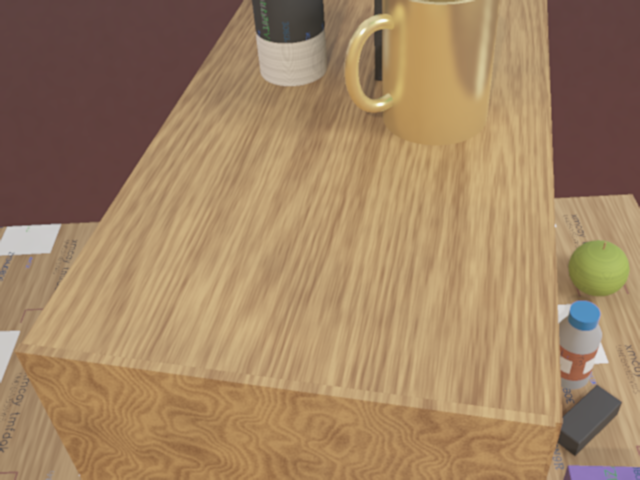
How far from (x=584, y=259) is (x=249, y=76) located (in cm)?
46.1

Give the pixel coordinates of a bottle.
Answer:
(579,344)

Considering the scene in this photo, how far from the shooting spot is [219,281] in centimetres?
46.4

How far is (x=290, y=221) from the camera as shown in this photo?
19.82 inches

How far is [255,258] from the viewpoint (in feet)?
1.568

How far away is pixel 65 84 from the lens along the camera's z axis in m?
2.805

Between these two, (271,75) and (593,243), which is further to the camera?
(593,243)

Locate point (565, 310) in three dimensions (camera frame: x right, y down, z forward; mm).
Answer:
(294, 85, 881)

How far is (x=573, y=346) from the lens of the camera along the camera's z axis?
75.3 centimetres

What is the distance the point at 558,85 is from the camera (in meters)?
2.595

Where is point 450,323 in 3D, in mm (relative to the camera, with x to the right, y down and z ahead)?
(76, 49, 427)

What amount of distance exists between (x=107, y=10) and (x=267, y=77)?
292.3cm

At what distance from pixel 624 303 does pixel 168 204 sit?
0.604 metres

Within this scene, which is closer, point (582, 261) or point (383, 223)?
point (383, 223)

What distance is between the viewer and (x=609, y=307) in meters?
0.881

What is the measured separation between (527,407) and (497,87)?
0.321 metres

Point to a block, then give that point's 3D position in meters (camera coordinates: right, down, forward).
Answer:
(587, 419), at (0.270, 0.181, 0.741)

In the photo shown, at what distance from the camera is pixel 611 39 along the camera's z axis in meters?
2.818

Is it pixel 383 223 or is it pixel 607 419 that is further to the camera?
pixel 607 419
